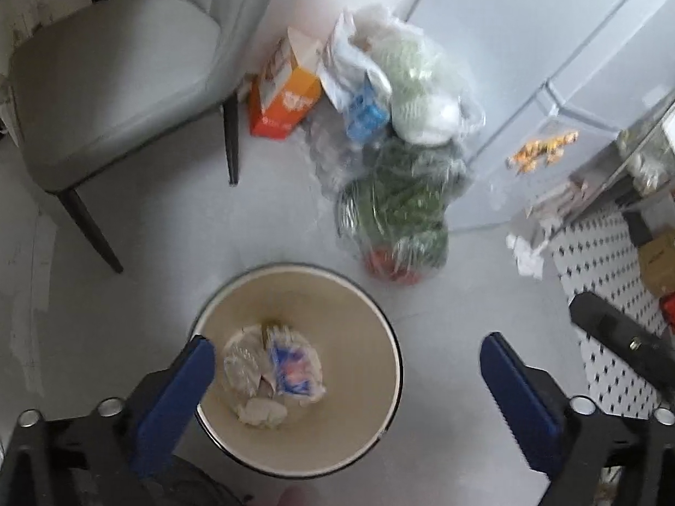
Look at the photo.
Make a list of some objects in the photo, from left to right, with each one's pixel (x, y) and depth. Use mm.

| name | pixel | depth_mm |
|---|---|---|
| crumpled white tissue | [257, 411] | 493 |
| orange cardboard box | [289, 85] | 777 |
| beige round trash bin | [356, 345] | 446 |
| plastic bag of vegetables | [376, 66] | 640 |
| plastic bag of vegetables | [393, 214] | 755 |
| white plastic bag | [433, 104] | 627 |
| crumpled white tissue | [530, 261] | 1162 |

